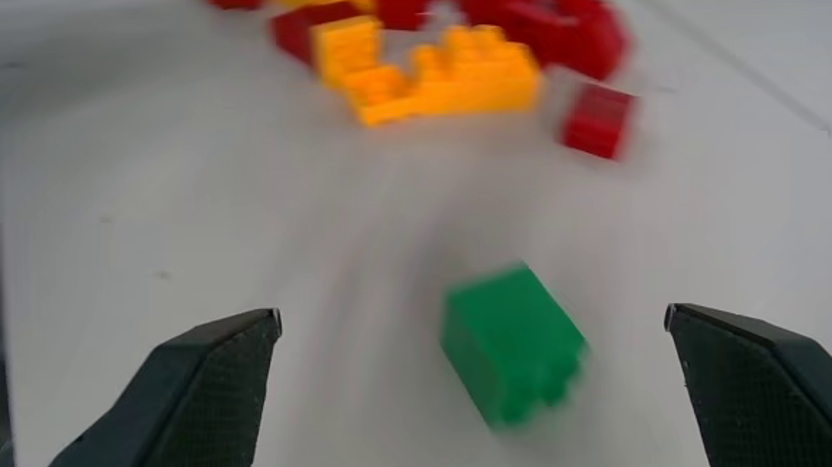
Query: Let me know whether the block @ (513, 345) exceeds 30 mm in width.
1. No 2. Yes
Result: 2. Yes
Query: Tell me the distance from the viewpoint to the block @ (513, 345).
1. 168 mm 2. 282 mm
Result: 1. 168 mm
